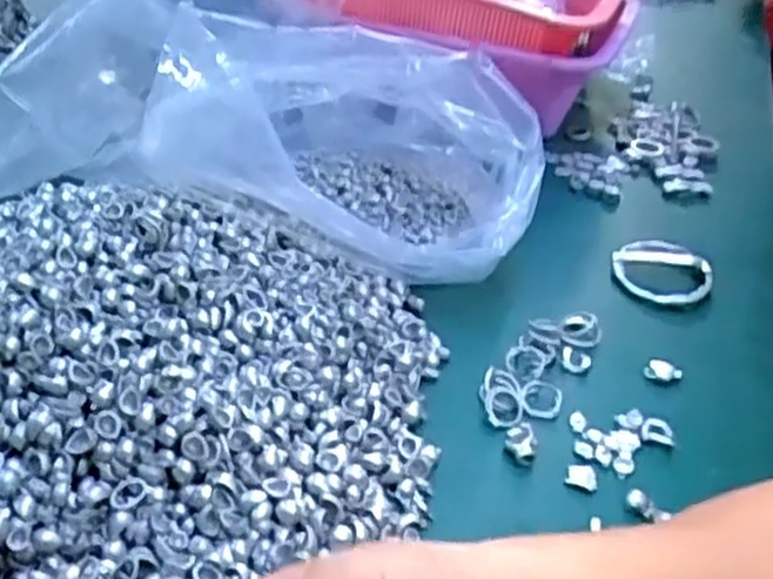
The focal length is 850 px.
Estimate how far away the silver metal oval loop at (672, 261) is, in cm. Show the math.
Opposite edges: (610, 260), (713, 286)
Actual size ≈ 6.6 cm
Apparent size = √((713 - 610)² + (286 - 260)²) = 106 px
Depth = focal length × actual size / apparent size = 850 × 6.6 / 106 = 52.9 cm
